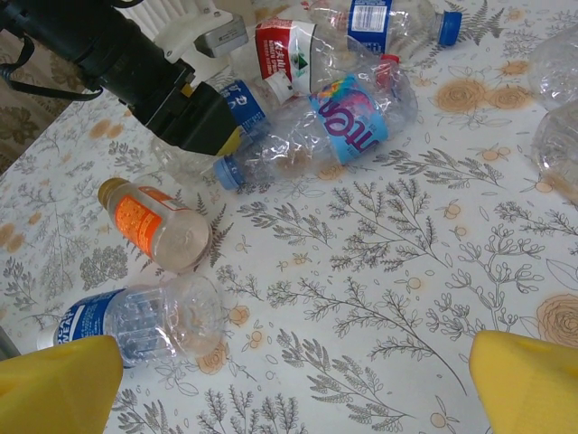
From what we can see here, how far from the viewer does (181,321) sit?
25.0 centimetres

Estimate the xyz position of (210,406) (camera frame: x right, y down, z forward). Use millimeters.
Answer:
(-62, 145, 268)

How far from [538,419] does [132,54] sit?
1.044ft

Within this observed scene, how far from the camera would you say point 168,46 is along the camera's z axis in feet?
0.988

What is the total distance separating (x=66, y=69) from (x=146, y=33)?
353mm

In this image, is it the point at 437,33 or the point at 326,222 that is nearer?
the point at 326,222

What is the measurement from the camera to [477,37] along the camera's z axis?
36.7cm

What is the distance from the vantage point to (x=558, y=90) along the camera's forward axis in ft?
0.922

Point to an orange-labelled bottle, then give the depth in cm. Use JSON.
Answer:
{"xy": [153, 221], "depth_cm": 30.1}

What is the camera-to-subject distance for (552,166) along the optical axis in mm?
248

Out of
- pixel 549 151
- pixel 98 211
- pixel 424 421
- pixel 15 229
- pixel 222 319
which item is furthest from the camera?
pixel 15 229

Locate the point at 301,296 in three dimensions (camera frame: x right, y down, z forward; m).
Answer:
(0.008, 0.065, 0.289)

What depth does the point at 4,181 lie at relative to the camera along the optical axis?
0.569 m

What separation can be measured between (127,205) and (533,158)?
0.345 meters

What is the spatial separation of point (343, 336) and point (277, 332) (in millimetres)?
53

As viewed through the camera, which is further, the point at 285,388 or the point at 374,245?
the point at 374,245

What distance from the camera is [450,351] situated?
232 millimetres

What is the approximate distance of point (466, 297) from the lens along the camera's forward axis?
24.5 cm
